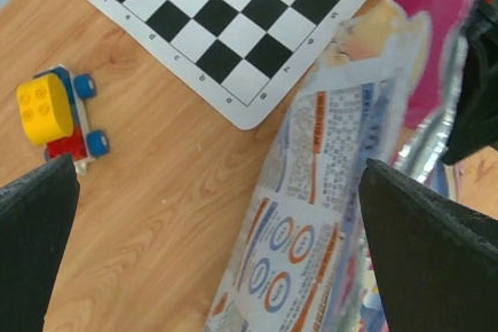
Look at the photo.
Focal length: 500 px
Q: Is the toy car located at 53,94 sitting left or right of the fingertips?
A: left
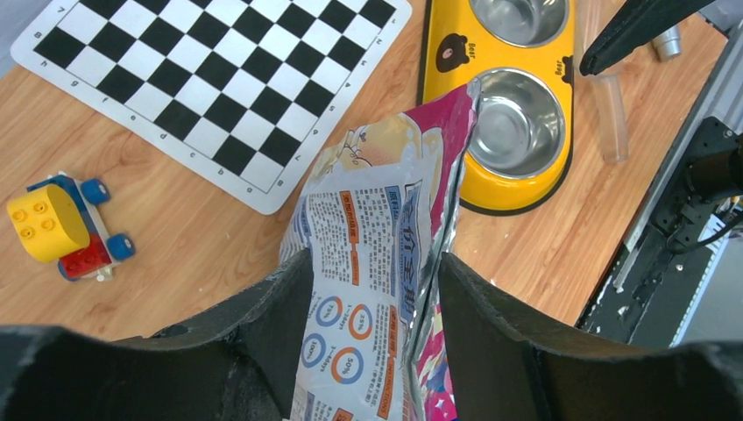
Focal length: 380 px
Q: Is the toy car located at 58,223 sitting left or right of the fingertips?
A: left
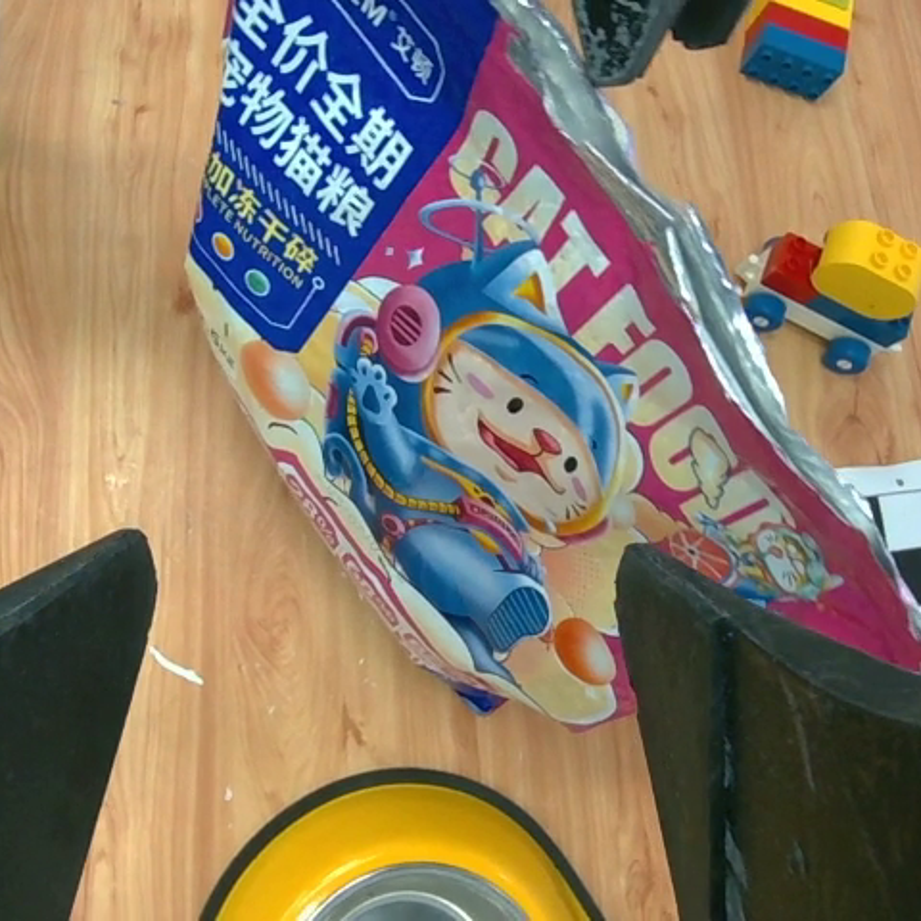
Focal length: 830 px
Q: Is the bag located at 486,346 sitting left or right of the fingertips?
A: right
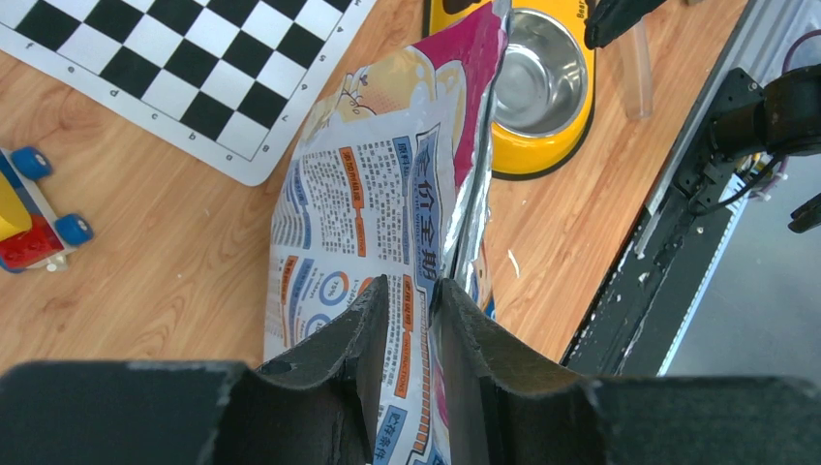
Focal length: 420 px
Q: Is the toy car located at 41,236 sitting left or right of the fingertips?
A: left
